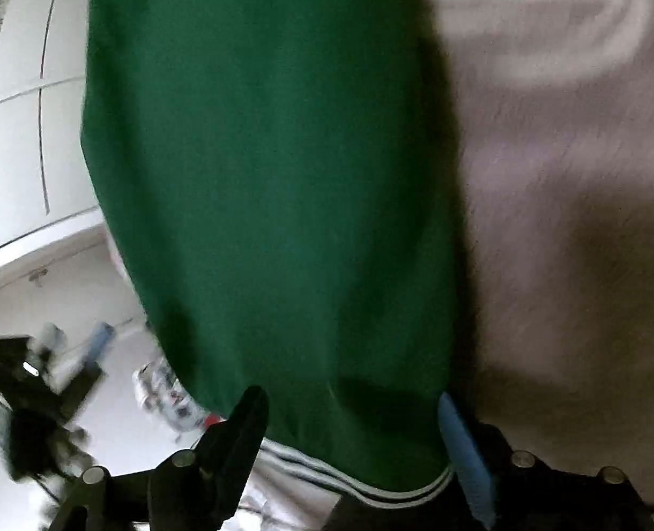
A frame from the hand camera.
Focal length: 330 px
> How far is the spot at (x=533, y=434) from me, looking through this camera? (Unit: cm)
I'd say 10.8 cm.
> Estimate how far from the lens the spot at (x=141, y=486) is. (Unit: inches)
About 2.6 in.
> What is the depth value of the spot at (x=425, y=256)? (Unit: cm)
Somewhere near 11.2 cm.
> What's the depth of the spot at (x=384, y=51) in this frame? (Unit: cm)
8.9 cm from the camera.
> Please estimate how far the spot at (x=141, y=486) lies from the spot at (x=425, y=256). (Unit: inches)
4.6 in or so.
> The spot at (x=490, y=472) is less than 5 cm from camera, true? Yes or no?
no
